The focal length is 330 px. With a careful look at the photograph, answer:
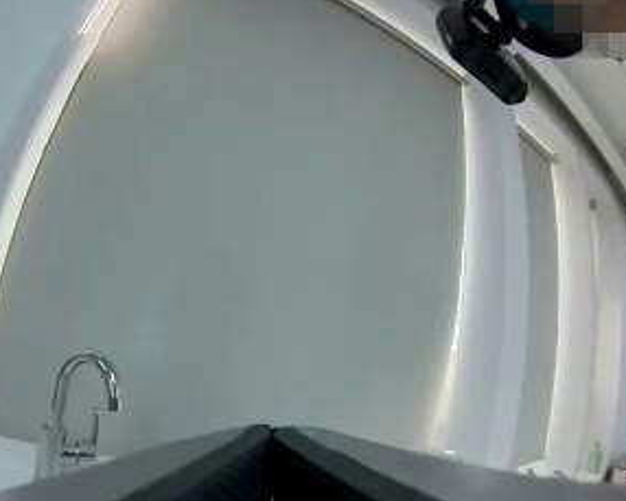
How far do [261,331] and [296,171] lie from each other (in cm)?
50.8

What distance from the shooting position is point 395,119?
1.342 metres

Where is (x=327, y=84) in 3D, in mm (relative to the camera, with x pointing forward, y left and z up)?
(1179, -63, 623)

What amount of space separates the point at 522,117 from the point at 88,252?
240.4 cm

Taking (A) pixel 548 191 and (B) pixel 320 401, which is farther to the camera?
(A) pixel 548 191

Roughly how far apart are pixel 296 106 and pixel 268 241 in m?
0.497

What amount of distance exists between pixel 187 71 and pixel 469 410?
5.202ft

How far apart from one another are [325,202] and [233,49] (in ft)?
1.988

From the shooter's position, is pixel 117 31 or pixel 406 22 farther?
pixel 406 22

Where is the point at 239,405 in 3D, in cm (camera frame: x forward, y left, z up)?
(81.7, 19.1, -42.1)

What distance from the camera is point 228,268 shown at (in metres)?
0.868

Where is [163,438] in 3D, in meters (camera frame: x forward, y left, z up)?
(0.695, 0.366, -0.473)

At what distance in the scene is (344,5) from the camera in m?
1.349

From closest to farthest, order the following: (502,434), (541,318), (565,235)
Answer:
(502,434) → (541,318) → (565,235)

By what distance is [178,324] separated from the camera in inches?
30.33

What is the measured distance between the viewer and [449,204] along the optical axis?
144.0 centimetres

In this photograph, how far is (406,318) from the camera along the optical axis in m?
1.191

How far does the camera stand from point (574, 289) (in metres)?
1.882

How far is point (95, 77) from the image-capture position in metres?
0.758

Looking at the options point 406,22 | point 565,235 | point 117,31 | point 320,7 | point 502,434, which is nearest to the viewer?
point 117,31

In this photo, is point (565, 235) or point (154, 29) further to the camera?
point (565, 235)

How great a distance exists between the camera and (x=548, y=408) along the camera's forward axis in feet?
5.574

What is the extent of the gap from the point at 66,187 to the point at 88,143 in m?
0.134
